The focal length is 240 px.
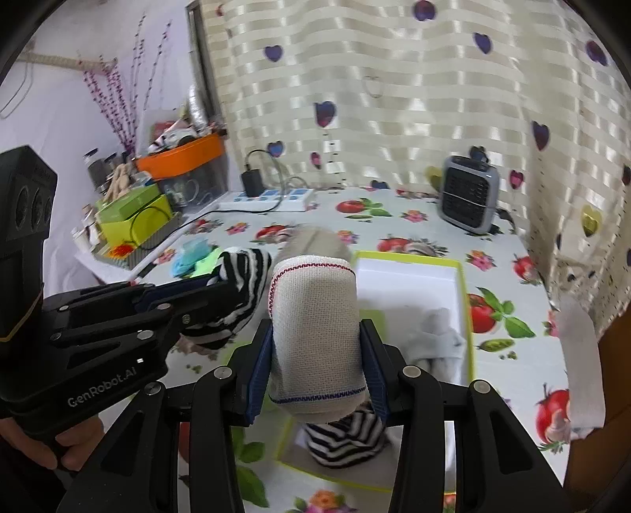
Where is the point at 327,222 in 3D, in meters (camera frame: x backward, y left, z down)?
(-0.483, -0.027, -0.085)

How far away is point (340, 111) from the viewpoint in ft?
1.509

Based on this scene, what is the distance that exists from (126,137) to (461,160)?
1077 mm

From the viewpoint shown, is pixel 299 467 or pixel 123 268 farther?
pixel 123 268

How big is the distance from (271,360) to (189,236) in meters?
0.534

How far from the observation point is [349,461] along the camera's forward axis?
0.490 feet

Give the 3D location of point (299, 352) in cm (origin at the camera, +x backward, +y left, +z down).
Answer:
(-9.4, 0.6, 3.6)

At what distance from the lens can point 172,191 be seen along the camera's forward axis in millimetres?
638

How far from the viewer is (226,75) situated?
47.7 centimetres

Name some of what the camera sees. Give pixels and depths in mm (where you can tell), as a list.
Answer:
- rolled beige cloth (316, 324): 98 mm
- green-rimmed box (458, 278): 282 mm
- green cloth (373, 320)

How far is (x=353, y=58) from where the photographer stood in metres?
0.362

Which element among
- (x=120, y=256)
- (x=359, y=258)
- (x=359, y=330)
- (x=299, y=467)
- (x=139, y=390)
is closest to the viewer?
(x=139, y=390)

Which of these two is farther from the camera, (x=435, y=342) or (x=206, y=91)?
(x=206, y=91)

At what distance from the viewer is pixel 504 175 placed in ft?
1.339

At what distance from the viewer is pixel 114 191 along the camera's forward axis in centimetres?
68.7

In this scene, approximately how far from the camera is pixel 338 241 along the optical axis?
0.329m

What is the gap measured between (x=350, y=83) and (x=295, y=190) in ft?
0.954

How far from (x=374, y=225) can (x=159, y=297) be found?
0.403 metres
